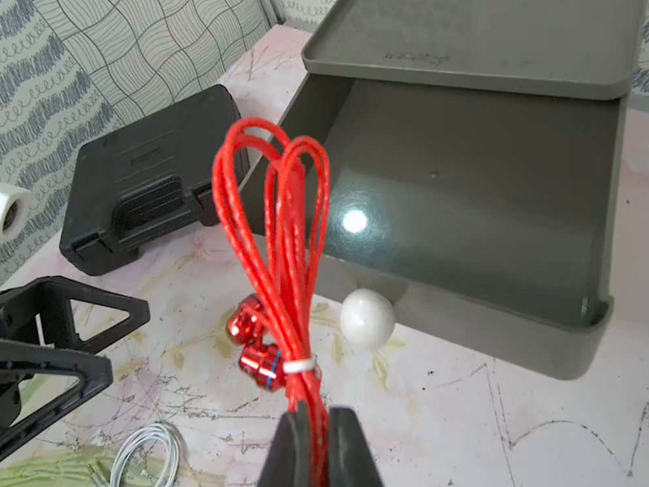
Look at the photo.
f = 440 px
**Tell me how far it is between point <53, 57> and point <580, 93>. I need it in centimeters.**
62.9 centimeters

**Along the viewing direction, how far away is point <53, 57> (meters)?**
Its depth is about 0.563 meters.

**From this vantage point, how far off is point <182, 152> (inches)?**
Roughly 20.9 inches.

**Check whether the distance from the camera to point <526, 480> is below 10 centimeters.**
Nope.

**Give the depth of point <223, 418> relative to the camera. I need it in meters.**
I'd say 0.417 meters.

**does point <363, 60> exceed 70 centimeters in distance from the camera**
Nope.

